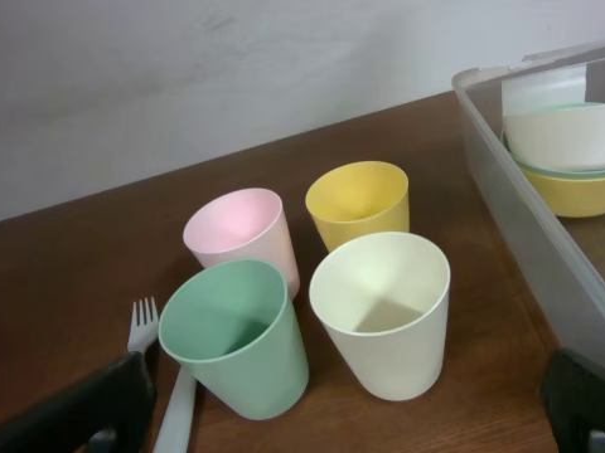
In which direction and by how much should the end effector translate sideways to align with the pink cup at <237, 228> in mm? Answer in JSON. Positive means left.
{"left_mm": 96}
In which direction and by how much should the end effector translate sideways to align with the yellow cup at <357, 196> in mm? Answer in JSON. Count left as positive.
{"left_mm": -4}
In which direction and by how much should the end effector translate sideways to align with the green cup at <231, 339> in mm? Answer in JSON. Count left as positive.
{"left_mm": 86}
In which direction and by how much should the end effector translate sideways to align with the yellow bowl at <575, 196> in mm? Answer in JSON. Positive means left.
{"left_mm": -179}
In which direction and by how much should the end effector translate sideways to align with the white fork at <144, 312> in mm? Answer in JSON. Positive means left.
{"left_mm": 191}
How deep is the green cup at <231, 339> relative to the fingertips, in the gripper's pointing direction in mm? Answer in JSON.
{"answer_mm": 155}
Tell me the along-axis distance from the gripper's tips to the white fork at <144, 312>. Measure in mm. Answer in JSON.
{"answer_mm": 229}
How far forward along the gripper's pointing direction does the yellow bowl at <575, 196> sit relative to the gripper's fingertips in mm? Answer in JSON.
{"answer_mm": 235}
